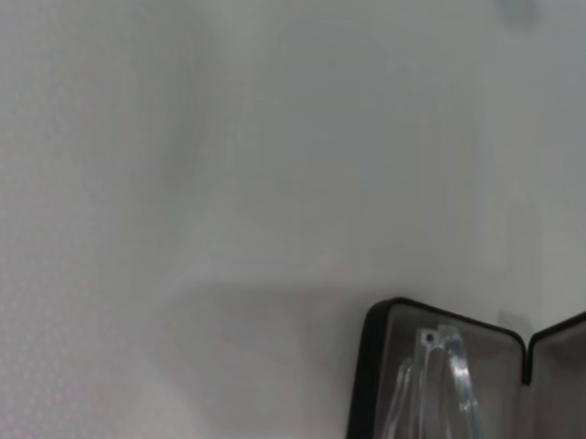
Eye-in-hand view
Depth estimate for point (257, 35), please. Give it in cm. The depth is 24.8cm.
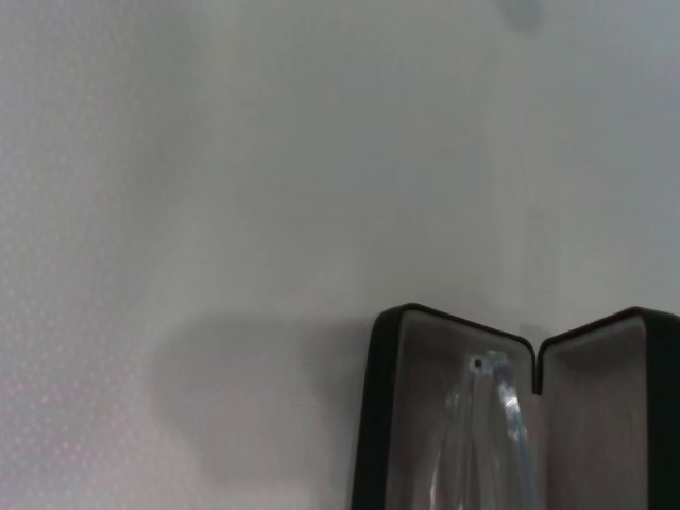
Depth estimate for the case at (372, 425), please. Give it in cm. The depth is 20.6cm.
